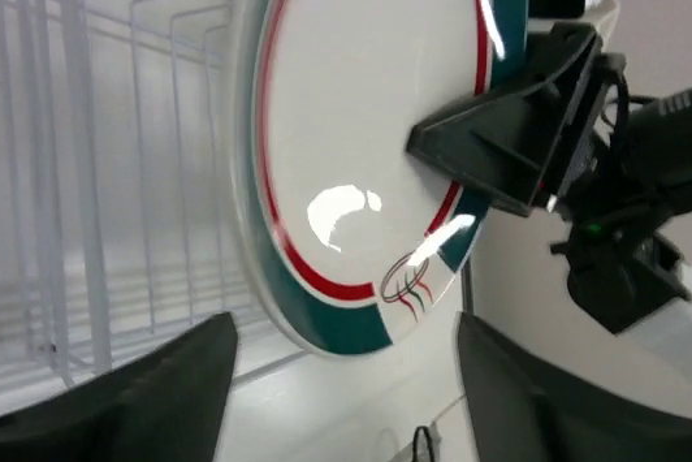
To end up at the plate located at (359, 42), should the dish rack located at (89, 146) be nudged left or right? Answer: Right.
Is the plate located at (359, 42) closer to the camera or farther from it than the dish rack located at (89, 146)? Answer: Closer.
